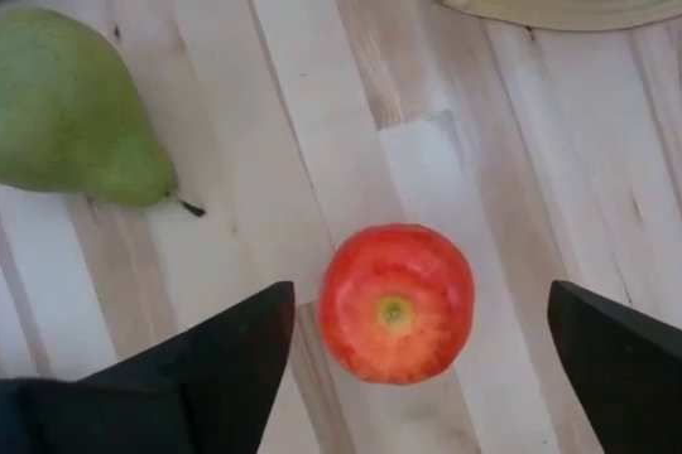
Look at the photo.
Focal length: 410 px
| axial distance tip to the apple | 5.1 cm |
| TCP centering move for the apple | Left 0.6 cm, down 3.1 cm |
